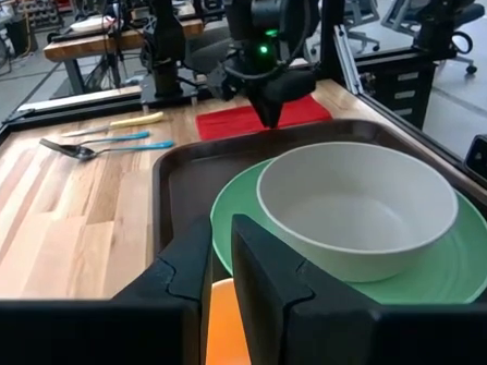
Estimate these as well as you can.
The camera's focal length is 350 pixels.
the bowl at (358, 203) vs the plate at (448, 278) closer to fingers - The plate.
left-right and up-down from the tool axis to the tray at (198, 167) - 0.3 cm left / 12.6 cm down.
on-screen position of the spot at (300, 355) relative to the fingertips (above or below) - Below.
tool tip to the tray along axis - 42.3 cm.
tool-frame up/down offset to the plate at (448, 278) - 13.4 cm down.
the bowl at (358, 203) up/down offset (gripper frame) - 11.5 cm down.
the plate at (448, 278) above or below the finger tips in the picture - Below.
